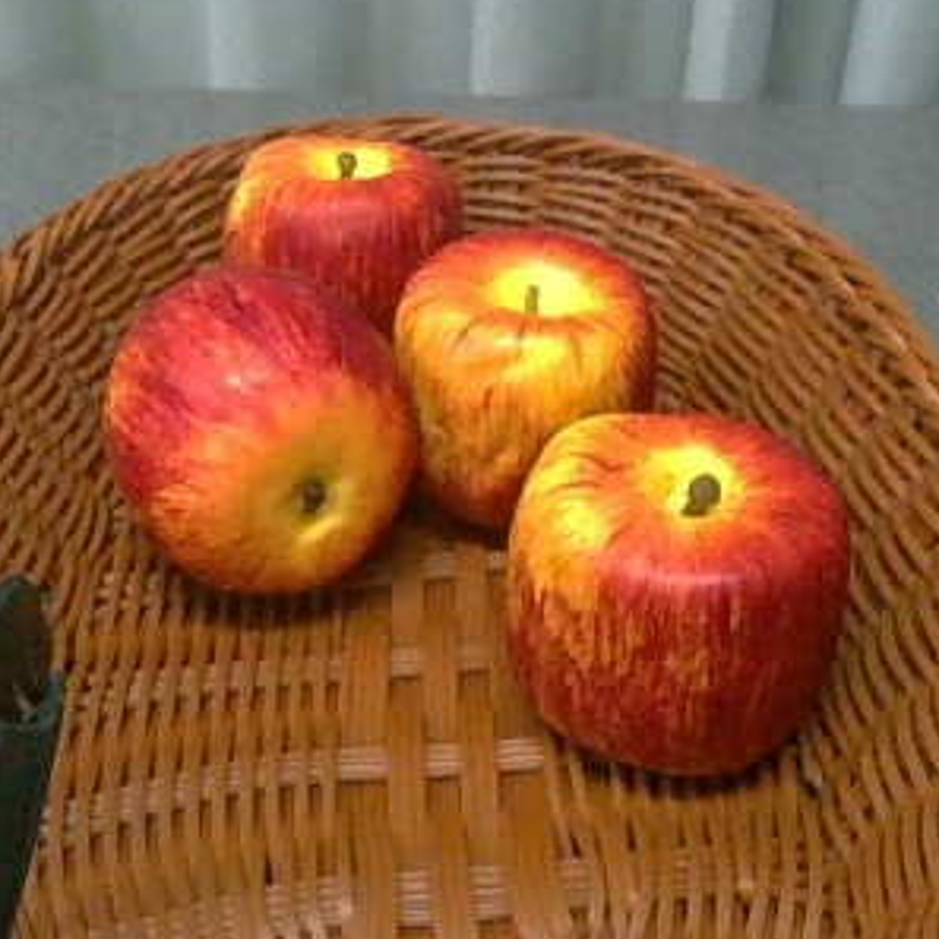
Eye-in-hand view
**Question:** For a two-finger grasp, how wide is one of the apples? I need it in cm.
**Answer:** 6.5 centimetres

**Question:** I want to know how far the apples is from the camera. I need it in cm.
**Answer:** 23.1 centimetres

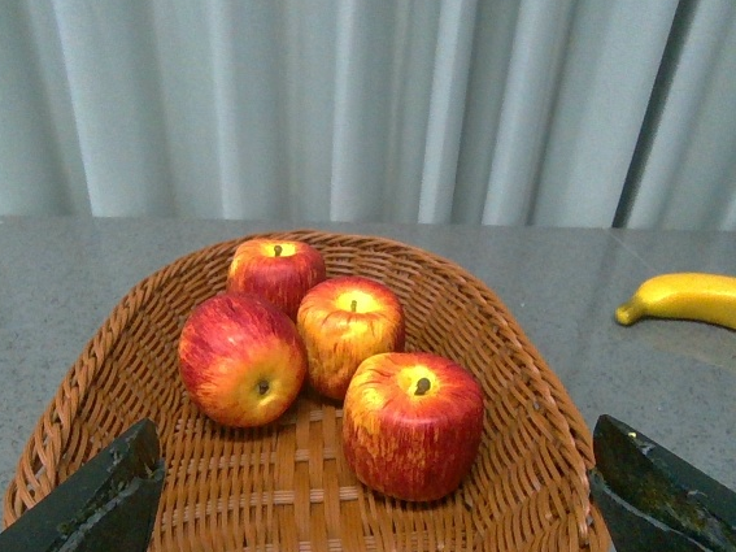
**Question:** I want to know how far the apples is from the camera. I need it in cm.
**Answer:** 22.9 centimetres

